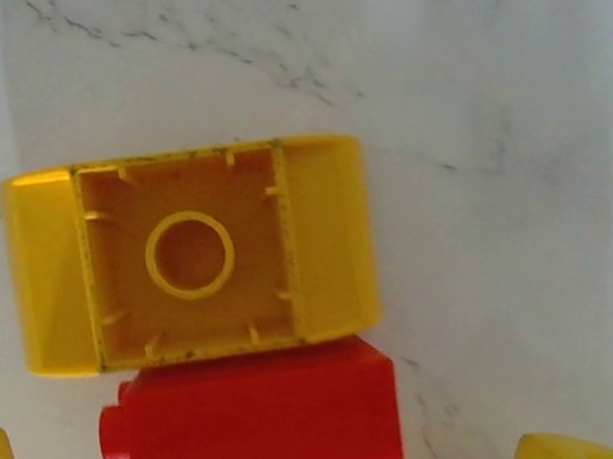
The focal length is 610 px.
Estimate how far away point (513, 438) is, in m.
0.119
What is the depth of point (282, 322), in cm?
9.6
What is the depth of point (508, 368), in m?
0.118
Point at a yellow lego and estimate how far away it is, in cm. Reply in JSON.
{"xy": [229, 249], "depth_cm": 9.3}
